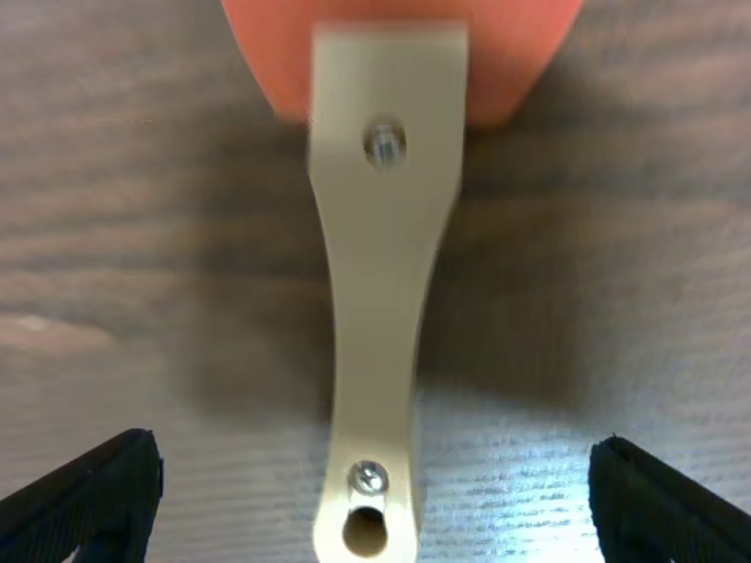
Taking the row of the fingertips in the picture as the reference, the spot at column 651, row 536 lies below it.
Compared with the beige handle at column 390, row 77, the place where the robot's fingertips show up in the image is lower.
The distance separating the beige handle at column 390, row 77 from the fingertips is 8 cm.
